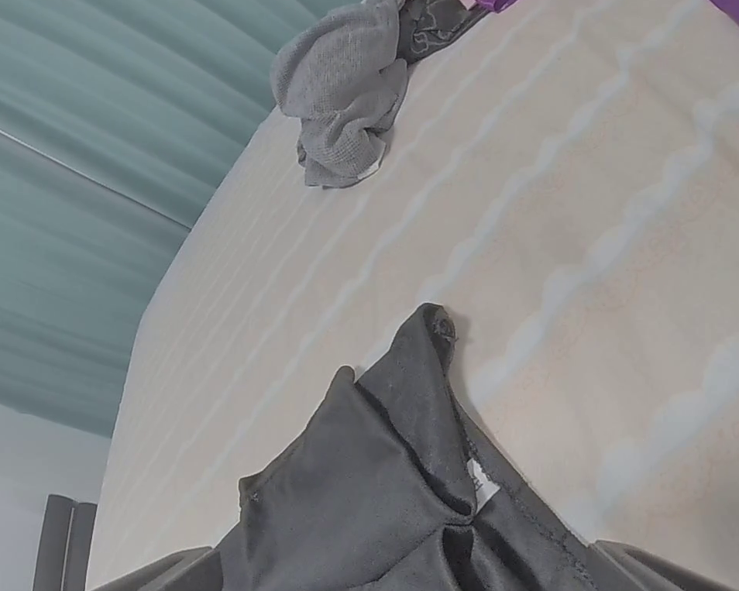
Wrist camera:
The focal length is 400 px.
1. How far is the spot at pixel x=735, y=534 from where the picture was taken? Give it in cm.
8.0 centimetres
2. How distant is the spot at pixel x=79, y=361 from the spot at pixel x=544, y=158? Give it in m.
2.370 metres
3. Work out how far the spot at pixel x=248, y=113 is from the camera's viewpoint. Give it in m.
1.451 metres
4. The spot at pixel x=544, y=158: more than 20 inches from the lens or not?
No
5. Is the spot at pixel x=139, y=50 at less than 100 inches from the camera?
Yes
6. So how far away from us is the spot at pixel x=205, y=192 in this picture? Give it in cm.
156.2 centimetres
